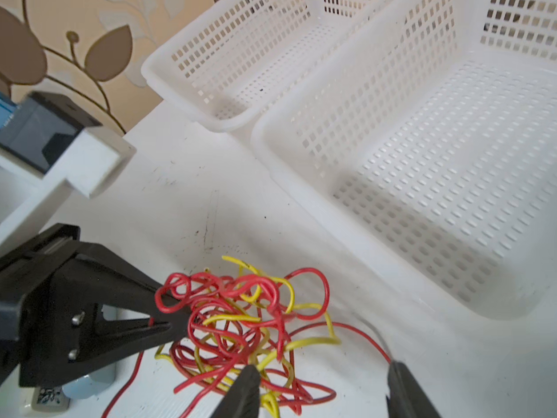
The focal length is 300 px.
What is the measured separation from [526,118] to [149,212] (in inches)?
18.95

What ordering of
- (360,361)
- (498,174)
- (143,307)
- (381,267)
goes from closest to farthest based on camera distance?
(381,267), (143,307), (360,361), (498,174)

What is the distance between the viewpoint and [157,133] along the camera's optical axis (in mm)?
563

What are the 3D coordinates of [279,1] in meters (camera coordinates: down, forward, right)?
(-0.332, 0.516, 0.006)

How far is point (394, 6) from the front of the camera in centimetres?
30.0

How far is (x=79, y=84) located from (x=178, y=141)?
22.5cm

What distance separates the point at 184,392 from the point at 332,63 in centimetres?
32.7

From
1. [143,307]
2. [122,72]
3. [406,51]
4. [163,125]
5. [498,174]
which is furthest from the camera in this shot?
[122,72]

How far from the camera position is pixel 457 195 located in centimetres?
27.2

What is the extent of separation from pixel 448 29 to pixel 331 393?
39.9 centimetres

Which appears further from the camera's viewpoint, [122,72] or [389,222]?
[122,72]

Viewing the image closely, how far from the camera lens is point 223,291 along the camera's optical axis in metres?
0.181

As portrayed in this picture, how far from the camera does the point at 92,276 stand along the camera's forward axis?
187 millimetres

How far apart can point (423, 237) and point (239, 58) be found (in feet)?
1.358

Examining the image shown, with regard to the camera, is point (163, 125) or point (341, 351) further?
point (163, 125)

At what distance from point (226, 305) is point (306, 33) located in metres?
0.510

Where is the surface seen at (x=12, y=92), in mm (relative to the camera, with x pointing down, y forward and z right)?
(-173, 545, -413)

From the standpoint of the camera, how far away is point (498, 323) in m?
0.130

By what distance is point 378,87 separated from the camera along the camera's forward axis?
0.326 m

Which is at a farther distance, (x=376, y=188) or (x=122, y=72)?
(x=122, y=72)

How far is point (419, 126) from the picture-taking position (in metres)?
0.334

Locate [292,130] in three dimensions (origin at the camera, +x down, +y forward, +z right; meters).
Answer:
(-0.072, 0.296, 0.016)

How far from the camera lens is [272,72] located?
518 millimetres
